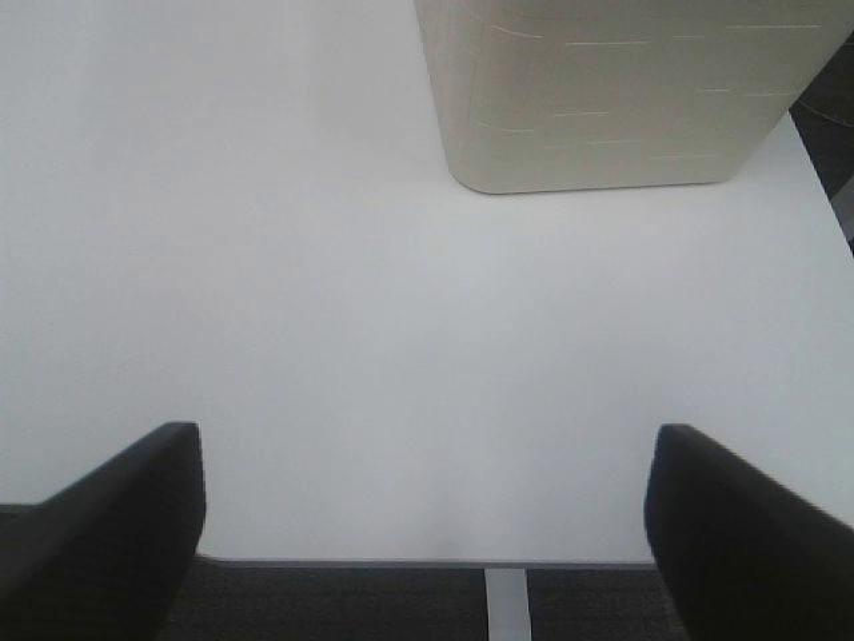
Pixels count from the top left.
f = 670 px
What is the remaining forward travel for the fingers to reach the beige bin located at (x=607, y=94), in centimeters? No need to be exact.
Roughly 28 cm ahead of the tips.
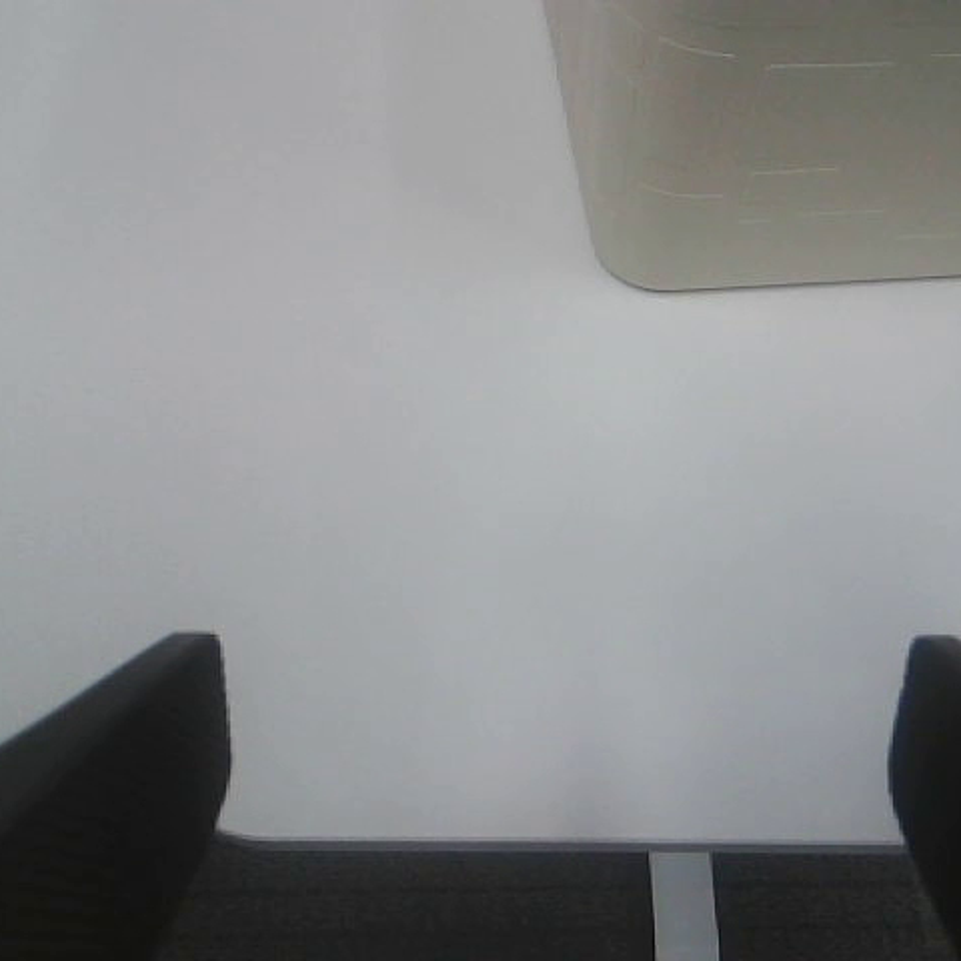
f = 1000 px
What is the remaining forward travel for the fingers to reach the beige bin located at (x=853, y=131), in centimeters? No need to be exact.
Roughly 28 cm ahead of the tips.
